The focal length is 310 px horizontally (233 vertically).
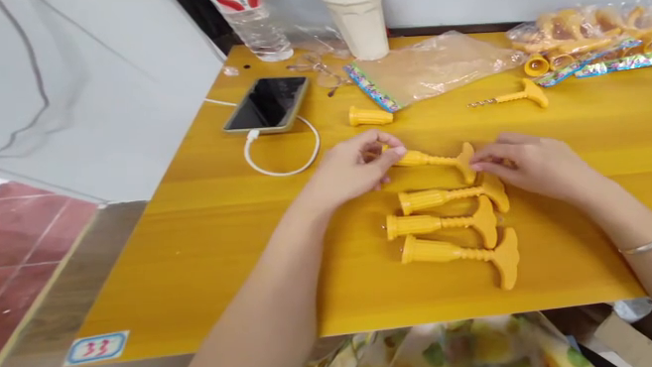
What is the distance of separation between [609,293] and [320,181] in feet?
1.018

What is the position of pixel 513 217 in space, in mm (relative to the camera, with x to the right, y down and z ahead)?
(189, 51, 293)

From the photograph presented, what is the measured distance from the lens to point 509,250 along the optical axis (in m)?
0.277

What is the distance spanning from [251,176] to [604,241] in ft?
1.340

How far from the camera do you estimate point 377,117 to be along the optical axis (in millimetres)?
427

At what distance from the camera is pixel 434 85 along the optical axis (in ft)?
1.386

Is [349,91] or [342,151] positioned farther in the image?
[349,91]

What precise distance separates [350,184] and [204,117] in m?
0.310

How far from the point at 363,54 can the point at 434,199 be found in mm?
367

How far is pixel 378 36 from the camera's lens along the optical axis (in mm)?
486

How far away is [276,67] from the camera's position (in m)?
0.576

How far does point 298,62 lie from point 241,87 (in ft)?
0.338

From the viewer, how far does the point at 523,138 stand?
26.2cm

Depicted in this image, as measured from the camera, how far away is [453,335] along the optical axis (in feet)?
1.242

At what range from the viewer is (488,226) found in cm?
29.5

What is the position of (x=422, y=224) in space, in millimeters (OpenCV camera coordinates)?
(92, 57, 313)

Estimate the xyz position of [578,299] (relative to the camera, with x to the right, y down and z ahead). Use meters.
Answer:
(0.224, 0.149, 0.239)

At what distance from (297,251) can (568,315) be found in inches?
37.49

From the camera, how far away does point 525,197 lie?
0.301 metres
